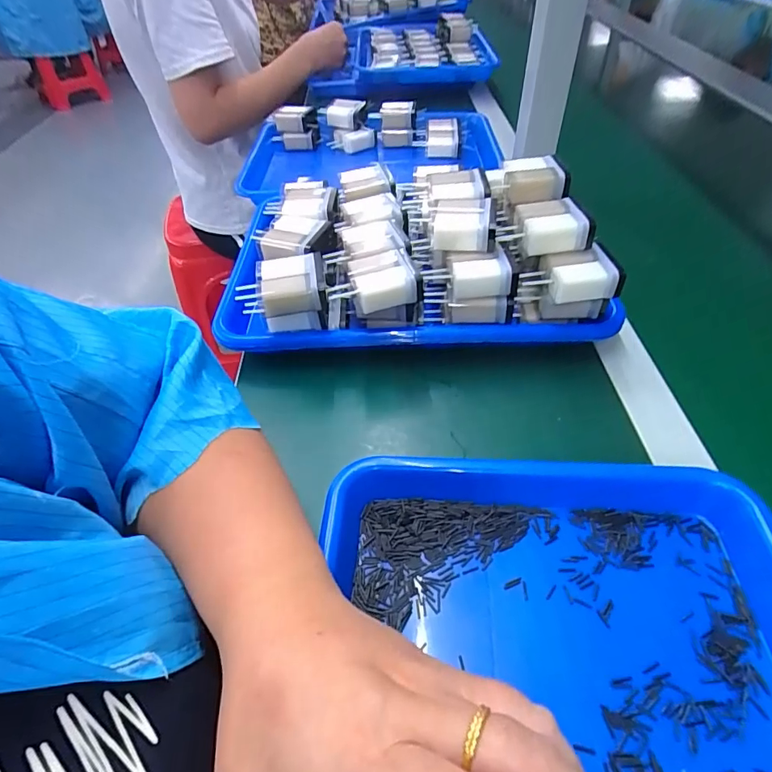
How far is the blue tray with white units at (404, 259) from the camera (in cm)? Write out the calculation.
Endpoints: (225, 291), (622, 281)
Actual size ≈ 35.7 cm
Size in pixels = sqrt((622 - 225)^2 + (291 - 281)^2) = 397 px
Focal length ≈ 470 px
Depth = focal length * actual size / size in pixels = 470 * 35.7 / 397 = 42.3 cm
